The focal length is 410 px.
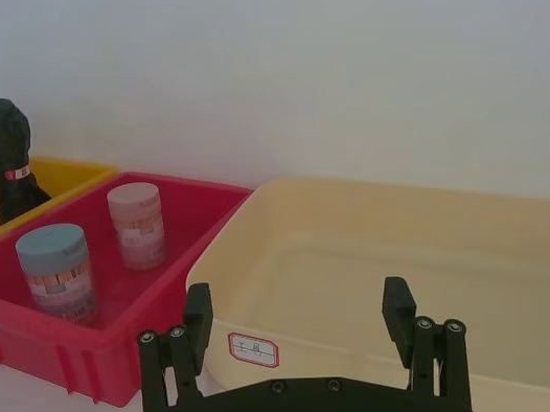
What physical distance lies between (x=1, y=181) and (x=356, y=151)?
0.375 meters

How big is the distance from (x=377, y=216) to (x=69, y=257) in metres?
0.299

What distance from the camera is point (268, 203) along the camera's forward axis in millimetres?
438

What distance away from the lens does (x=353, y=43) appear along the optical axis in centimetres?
38.8

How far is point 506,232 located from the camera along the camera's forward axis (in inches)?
16.03

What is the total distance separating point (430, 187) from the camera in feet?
1.377

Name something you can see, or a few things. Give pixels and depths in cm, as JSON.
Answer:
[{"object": "tub", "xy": [530, 269], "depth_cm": 40.0}]

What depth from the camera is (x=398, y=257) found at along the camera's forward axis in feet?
1.430

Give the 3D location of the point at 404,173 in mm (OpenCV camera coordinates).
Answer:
(136, -35, 429)

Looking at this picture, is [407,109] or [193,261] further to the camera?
[407,109]

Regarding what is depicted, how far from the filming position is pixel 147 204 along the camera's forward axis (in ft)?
1.303

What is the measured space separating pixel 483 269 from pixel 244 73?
31.7 cm

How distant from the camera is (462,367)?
0.131 metres

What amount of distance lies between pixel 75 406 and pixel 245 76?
0.332 meters

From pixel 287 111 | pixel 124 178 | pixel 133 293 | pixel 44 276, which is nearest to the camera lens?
pixel 44 276

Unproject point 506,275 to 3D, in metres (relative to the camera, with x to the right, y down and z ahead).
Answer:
(0.227, 0.068, 0.397)

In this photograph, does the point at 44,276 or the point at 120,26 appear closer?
the point at 44,276

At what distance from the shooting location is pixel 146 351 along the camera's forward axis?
142 millimetres
